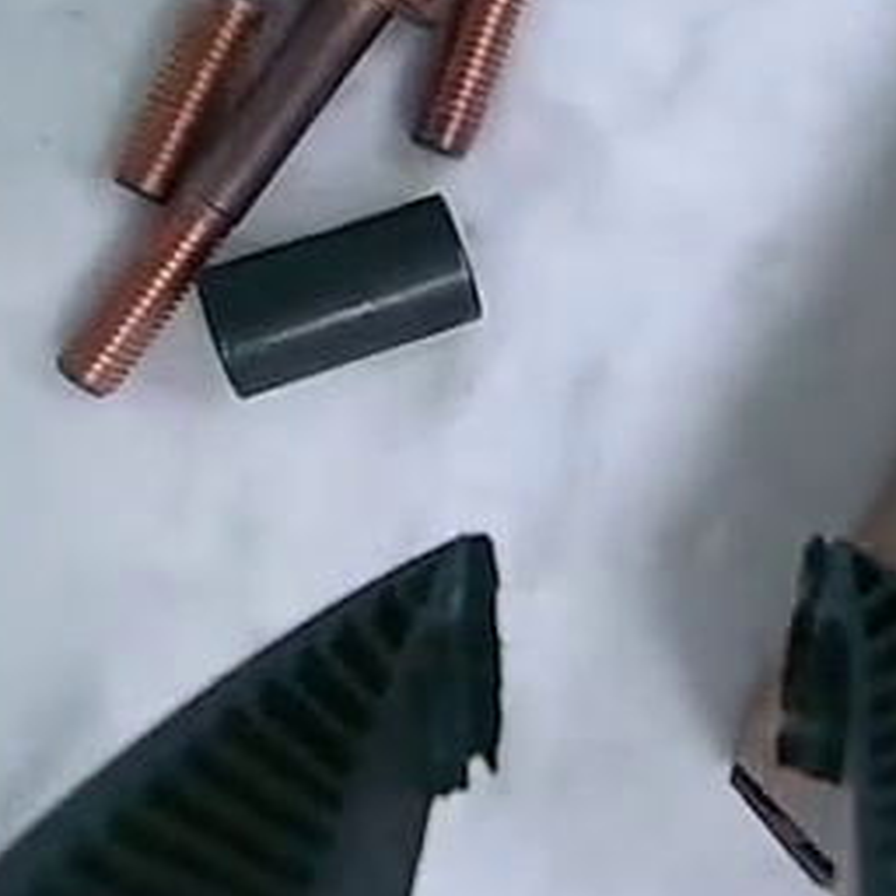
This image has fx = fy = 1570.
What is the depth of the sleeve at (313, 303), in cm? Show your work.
Physical size ≈ 3.5 cm
Edges: (210, 338), (466, 253)
Size in pixels = sqrt((466 - 210)^2 + (338 - 253)^2) = 270 px
Distance = focal length * physical size / size in pixels = 1570 * 3.5 / 270 = 20.4 cm
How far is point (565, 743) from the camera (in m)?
0.223
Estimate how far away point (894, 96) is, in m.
0.231
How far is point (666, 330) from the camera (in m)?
0.226
